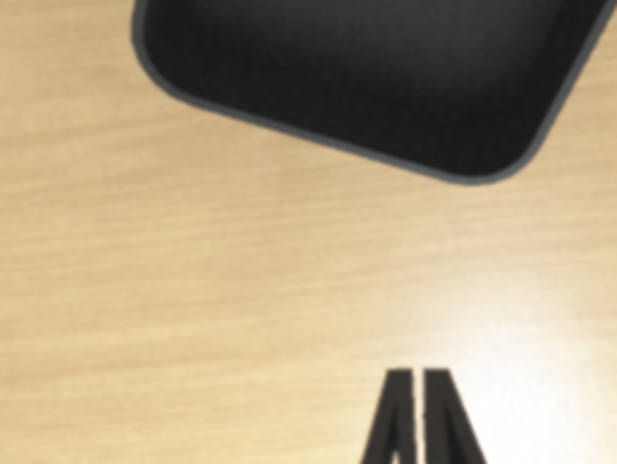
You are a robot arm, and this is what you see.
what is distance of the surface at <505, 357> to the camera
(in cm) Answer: ~49 centimetres.
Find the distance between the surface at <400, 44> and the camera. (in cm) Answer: ~38 centimetres.
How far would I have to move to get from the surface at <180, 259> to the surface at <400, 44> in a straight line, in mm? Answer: ~156 millimetres.
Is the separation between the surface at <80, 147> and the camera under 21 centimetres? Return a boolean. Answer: False
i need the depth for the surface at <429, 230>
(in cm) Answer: ~44 centimetres.
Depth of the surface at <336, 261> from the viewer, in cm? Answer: ~46 centimetres.
